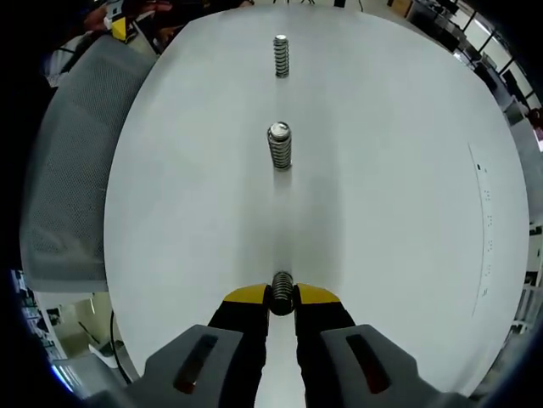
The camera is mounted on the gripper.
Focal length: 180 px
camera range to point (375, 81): 17.4 centimetres
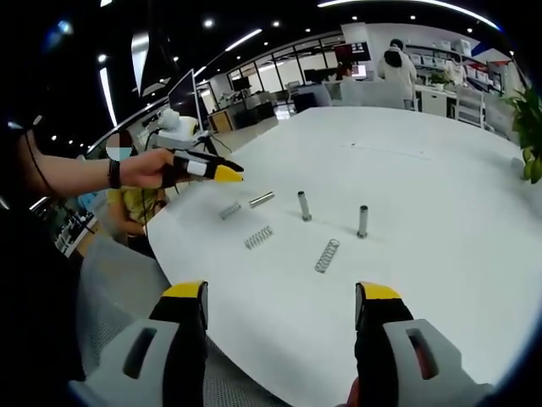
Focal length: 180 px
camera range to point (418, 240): 21.3 centimetres
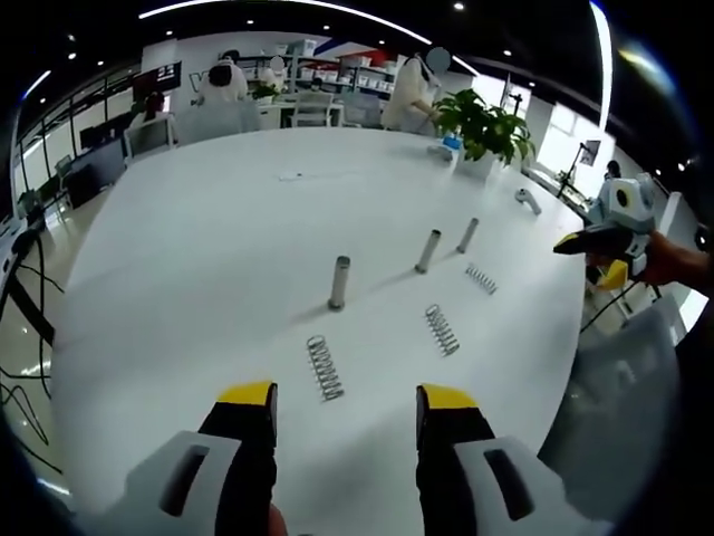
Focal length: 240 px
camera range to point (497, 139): 57.9 centimetres
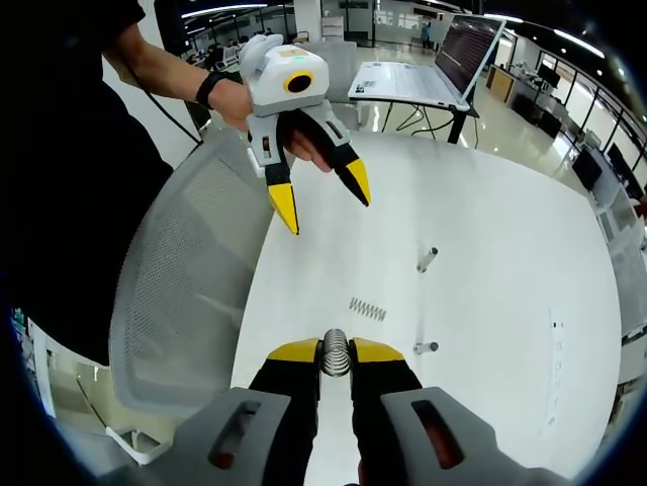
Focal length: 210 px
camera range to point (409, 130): 165.1 centimetres
